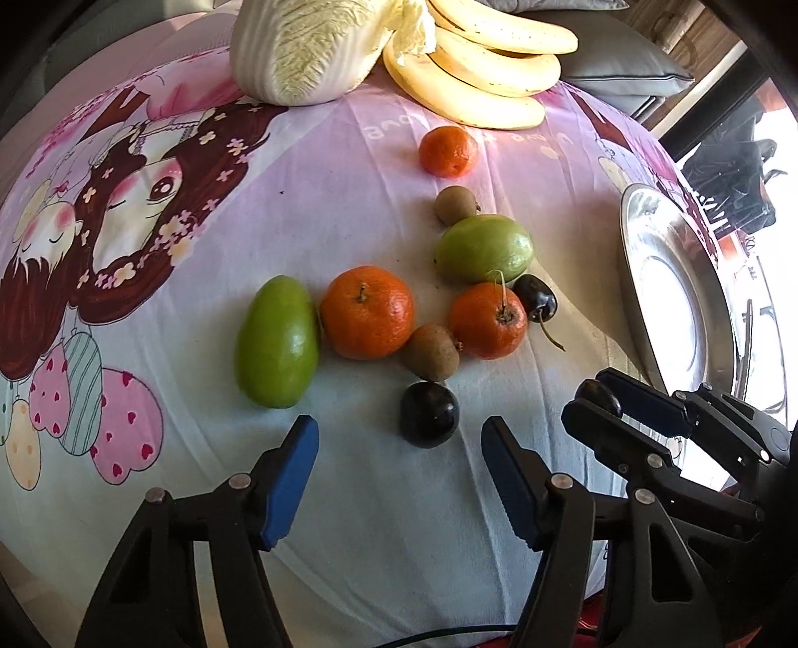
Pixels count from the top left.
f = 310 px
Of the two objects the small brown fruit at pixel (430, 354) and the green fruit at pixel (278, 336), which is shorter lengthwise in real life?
The small brown fruit
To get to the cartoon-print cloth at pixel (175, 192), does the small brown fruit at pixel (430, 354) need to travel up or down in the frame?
Up
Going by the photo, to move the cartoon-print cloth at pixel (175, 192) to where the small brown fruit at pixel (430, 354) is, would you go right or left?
Right
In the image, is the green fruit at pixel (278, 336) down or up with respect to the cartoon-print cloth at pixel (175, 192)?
Down
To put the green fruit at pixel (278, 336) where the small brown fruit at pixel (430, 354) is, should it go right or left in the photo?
Right
